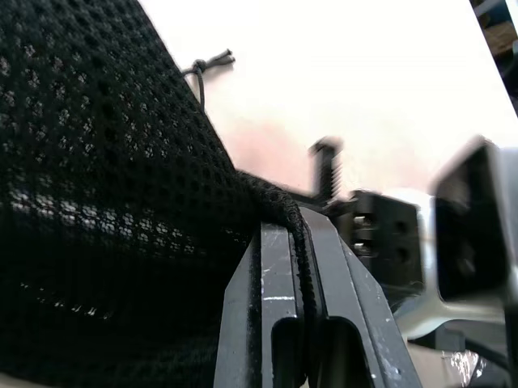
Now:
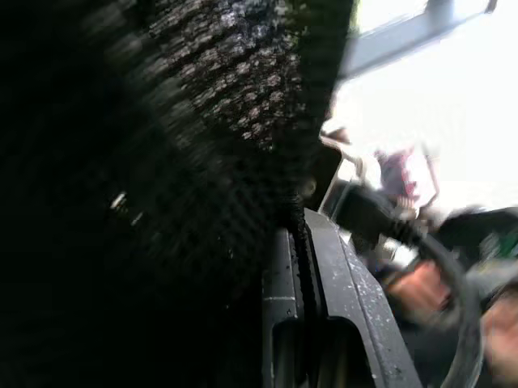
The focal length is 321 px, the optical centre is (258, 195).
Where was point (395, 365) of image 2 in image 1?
on the gripper
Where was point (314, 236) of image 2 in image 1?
on the gripper
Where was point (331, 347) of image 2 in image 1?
on the gripper
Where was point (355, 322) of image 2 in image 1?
on the gripper
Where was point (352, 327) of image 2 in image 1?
on the gripper
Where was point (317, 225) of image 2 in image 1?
on the gripper
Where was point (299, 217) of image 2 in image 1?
on the gripper
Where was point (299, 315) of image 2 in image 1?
on the gripper
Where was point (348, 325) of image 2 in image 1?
on the gripper
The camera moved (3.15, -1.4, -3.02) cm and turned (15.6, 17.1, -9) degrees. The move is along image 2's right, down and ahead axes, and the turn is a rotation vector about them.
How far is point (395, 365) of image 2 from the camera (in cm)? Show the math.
Match in image 1: it moves with the camera, so can't triangulate
Estimated depth: about 5.4 cm
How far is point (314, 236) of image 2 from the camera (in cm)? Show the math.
Match in image 1: it moves with the camera, so can't triangulate
Estimated depth: about 7.4 cm
